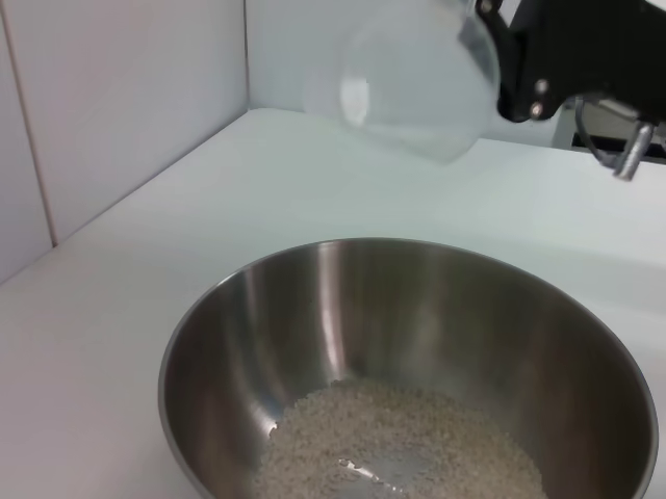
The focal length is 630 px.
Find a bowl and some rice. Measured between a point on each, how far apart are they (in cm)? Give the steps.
Bowl: pixel (452, 321), depth ≈ 39.4 cm
Rice: pixel (359, 439), depth ≈ 36.6 cm
Gap across the image ≈ 8.7 cm
Depth gap = 39.4 - 36.6 = 2.8 cm
Total distance = sqrt(gap across the image^2 + depth gap^2) = sqrt(8.7^2 + 2.8^2) = 9.1 cm
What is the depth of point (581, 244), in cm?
57.1
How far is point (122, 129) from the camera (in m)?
0.602
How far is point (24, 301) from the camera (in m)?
0.478
